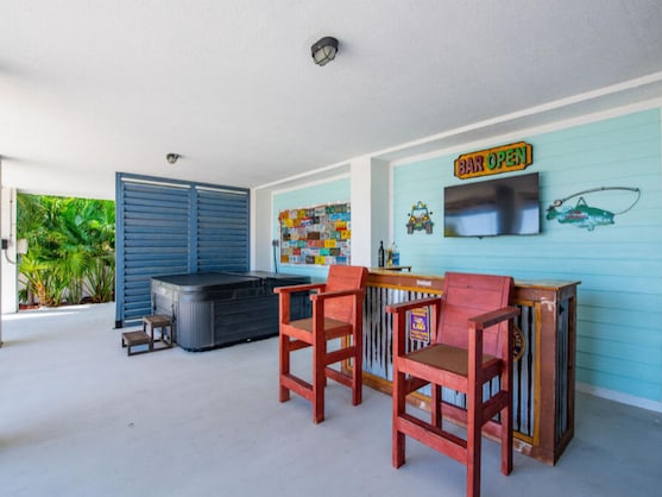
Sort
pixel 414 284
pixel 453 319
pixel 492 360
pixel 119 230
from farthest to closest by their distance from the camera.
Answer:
pixel 119 230 > pixel 414 284 > pixel 453 319 > pixel 492 360

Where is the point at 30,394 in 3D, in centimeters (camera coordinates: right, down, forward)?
(-256, 124, 304)

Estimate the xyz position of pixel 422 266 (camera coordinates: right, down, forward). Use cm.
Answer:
(114, 23, 422)

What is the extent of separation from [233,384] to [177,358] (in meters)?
1.17

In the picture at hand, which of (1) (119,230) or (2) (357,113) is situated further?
(1) (119,230)

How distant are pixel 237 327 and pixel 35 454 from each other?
2.42 metres

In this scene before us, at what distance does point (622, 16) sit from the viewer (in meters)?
1.76

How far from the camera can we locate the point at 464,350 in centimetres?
209

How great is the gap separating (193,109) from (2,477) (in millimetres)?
2780

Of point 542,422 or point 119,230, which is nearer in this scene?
point 542,422

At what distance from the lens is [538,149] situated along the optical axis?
10.6 feet

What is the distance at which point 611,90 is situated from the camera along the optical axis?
98.4 inches

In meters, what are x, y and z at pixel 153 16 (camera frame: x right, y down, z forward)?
(-0.93, -1.22, 1.84)

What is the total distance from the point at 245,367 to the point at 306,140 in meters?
2.56

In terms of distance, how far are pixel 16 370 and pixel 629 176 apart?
6010 mm

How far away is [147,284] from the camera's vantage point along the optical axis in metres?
5.75

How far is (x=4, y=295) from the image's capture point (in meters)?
6.89

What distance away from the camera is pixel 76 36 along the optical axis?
202 cm

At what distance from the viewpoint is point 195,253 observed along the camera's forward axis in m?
6.26

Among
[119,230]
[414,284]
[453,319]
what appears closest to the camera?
[453,319]

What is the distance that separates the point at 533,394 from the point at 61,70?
372 cm

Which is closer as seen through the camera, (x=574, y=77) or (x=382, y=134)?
(x=574, y=77)

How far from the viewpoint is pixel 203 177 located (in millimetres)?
5996
